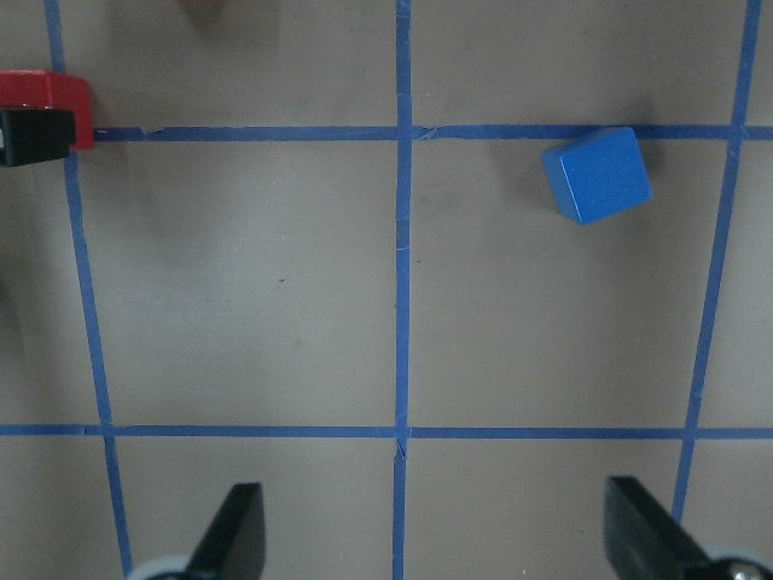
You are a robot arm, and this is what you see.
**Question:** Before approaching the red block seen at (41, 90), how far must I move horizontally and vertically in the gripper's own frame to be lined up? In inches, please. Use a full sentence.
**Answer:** The alignment correction needed for the red block seen at (41, 90) in the gripper's frame is 9.2 in left and 6.4 in up.

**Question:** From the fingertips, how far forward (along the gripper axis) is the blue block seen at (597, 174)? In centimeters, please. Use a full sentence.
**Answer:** Moving straight along its axis, the tool tip reaches the level of the blue block seen at (597, 174) after 21.3 cm.

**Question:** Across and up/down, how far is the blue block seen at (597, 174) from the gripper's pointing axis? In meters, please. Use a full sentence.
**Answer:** To center the blue block seen at (597, 174) on the tool axis, the gripper moves 0.121 m right and 0.109 m up.

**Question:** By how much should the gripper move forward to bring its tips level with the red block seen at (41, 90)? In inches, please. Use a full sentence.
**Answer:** The approach-axis offset between the TCP and the red block seen at (41, 90) is 8.4 in.

